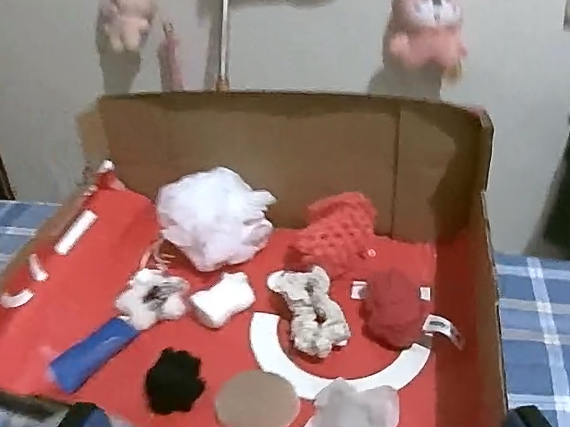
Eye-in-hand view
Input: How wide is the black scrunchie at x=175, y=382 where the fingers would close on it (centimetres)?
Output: roughly 3.8 centimetres
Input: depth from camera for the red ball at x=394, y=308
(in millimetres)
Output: Around 363 millimetres.
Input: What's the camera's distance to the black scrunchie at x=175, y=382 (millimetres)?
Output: Estimated at 310 millimetres.
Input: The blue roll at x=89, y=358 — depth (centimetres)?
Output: 34.8 centimetres.
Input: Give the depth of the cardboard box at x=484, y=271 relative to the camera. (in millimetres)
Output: Depth: 333 millimetres.
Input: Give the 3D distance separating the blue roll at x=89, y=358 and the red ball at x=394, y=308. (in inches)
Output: Best guess: 8.9 inches.
